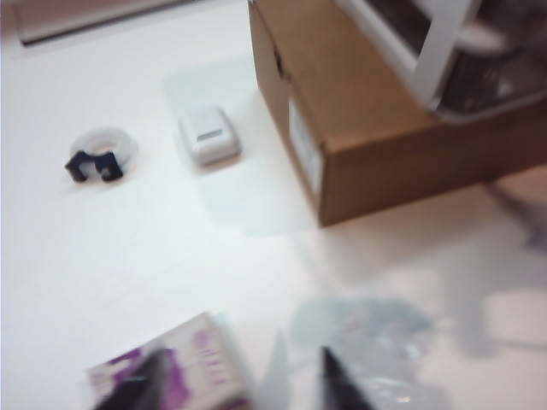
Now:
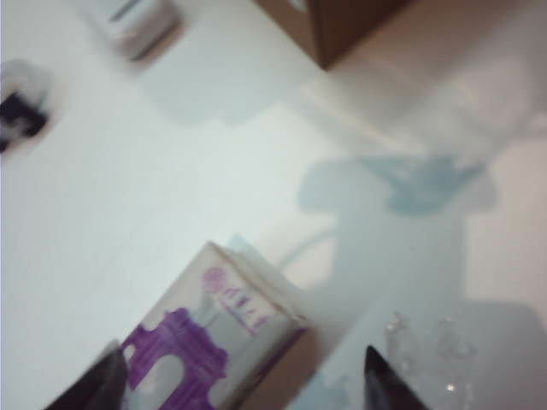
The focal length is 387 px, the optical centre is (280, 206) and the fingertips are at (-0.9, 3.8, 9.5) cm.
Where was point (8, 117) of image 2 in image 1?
[100, 165]
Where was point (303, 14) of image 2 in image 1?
[316, 192]
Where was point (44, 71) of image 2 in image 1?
[133, 142]
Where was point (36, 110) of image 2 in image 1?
[120, 167]
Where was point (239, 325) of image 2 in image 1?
[206, 377]
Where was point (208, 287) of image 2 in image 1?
[194, 343]
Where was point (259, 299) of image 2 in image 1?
[227, 365]
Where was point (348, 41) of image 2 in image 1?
[341, 217]
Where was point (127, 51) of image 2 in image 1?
[198, 159]
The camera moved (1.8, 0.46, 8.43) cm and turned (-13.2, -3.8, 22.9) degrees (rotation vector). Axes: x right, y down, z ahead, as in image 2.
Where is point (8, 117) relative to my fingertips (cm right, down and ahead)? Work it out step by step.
Same point in image 1: (100, 165)
Lens distortion: small
Without the rotation = (100, 165) rotated by (13.2, 3.8, -22.9) degrees = (106, 146)
Shift in x = 106 - 8 = 98 px
Pixels from centre = 106 - 280 = -174 px
Depth = (focal length * move right - pixels from centre * move ahead) / shift = (387 * 1.8 - (-174) * 8.43) / 98 = (696.6 - (-1466.82)) / 98 = 2163.42 / 98 = 22.1 cm
Right of the camera ~ -15.4 cm
Down from the camera ~ -5.0 cm
Offset = (right, down, depth) - fingertips = (-15.4, -5.0, 22.1) - (-0.9, 3.8, 9.5) = (-14.5, -8.8, 12.6) cm
Would closing now pinch that exact spot? no
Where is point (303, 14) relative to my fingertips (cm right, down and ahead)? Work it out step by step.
Same point in image 1: (316, 192)
Lens distortion: small
Without the rotation = (316, 192) rotated by (13.2, 3.8, -22.9) degrees = (317, 83)
Shift in y = 83 - 14 = 69 px
Pixels from centre = 83 - 206 = -123 px
Depth = (focal length * move down - pixels from centre * move ahead) / shift = (387 * 0.46 - (-123) * 8.43) / 69 = (178.02 - (-1036.89)) / 69 = 1214.91 / 69 = 17.6 cm
Right of the camera = (x - centre x) * depth / focal length = (303 - 280) * 17.6 / 387 = 1.0 cm
Down from the camera = (y - centre y) * depth / focal length = (14 - 206) * 17.6 / 387 = -8.7 cm
Offset = (right, down, depth) - fingertips = (1.0, -8.7, 17.6) - (-0.9, 3.8, 9.5) = (1.9, -12.5, 8.1) cm
Would closing now pinch that exact spot? no
